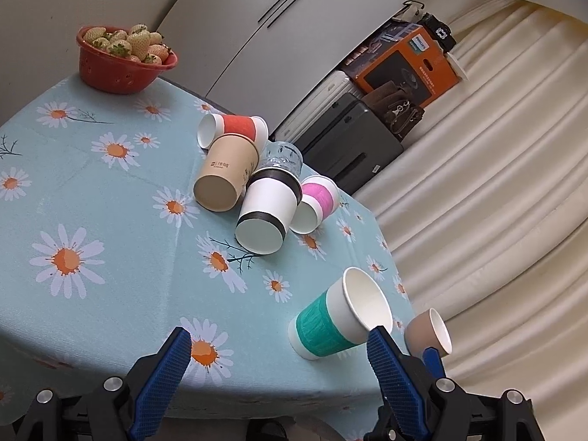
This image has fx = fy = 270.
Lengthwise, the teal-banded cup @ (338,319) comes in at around 11 centimetres.
